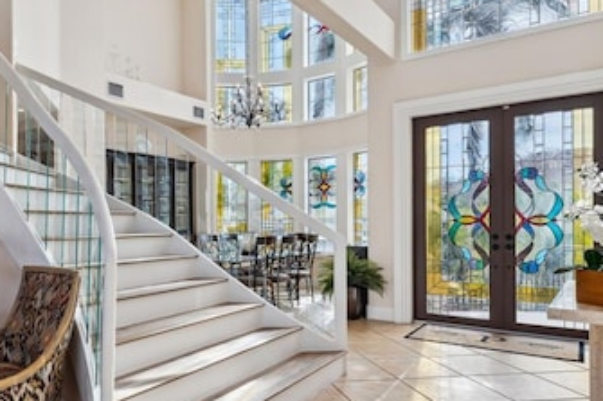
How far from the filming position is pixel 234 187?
977 centimetres

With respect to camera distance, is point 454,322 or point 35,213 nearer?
point 35,213

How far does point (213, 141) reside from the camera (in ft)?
32.8

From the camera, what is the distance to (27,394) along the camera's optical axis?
7.02ft

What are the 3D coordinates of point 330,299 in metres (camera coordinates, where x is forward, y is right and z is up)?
(7.60, 0.36, -1.43)

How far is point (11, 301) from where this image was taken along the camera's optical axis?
3112 millimetres

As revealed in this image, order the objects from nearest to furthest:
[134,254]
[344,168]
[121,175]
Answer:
1. [134,254]
2. [121,175]
3. [344,168]

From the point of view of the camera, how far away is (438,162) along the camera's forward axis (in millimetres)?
6167

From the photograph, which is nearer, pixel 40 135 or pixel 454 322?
pixel 40 135

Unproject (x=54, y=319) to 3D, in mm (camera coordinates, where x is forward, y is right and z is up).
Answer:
(2399, -1232, -593)

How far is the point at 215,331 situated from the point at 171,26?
790cm

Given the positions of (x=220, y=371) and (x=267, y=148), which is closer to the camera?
(x=220, y=371)

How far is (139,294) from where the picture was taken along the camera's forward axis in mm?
3368

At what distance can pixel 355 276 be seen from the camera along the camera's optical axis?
624 cm

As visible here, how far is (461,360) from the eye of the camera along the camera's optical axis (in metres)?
4.71

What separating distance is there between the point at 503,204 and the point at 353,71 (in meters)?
4.96

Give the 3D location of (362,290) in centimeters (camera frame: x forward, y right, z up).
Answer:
(644, 68, -109)

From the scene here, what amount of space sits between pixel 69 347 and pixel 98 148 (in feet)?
13.8

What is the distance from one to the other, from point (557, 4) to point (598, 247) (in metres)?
3.39

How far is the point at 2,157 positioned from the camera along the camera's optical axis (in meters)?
4.29

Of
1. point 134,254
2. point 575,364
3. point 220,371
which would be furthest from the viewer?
point 575,364

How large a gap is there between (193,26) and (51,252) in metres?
7.95

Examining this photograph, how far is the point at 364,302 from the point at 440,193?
1.54 meters
